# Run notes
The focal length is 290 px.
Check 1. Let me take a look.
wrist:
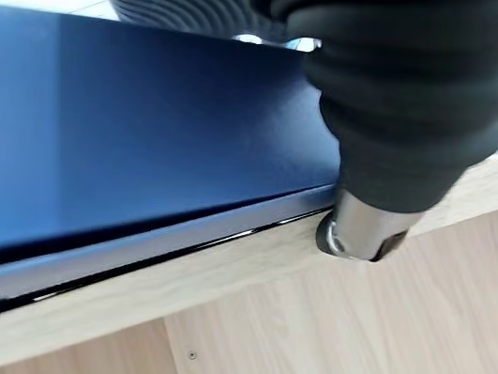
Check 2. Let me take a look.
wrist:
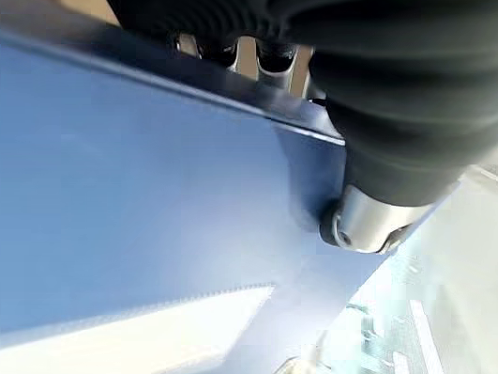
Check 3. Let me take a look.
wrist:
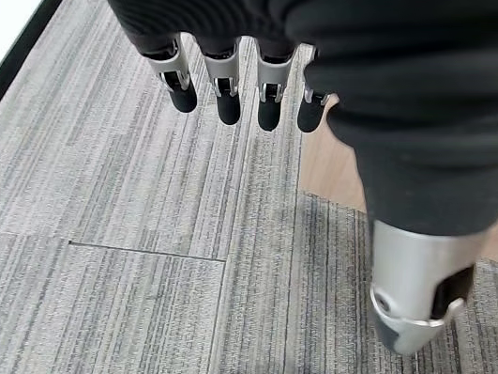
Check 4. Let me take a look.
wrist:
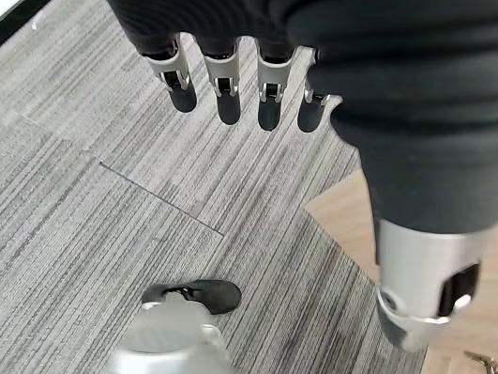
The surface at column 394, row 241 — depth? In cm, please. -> 7.2 centimeters
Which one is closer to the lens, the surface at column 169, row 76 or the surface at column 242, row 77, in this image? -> the surface at column 169, row 76
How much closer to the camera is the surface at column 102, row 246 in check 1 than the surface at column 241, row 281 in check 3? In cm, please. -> 41.1 centimeters
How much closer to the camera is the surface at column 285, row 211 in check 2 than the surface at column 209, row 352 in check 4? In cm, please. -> 18.8 centimeters
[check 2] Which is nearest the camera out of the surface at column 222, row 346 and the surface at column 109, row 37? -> the surface at column 109, row 37
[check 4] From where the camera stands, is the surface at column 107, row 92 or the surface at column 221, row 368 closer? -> the surface at column 221, row 368
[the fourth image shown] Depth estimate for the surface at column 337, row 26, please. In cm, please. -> 5.8 centimeters
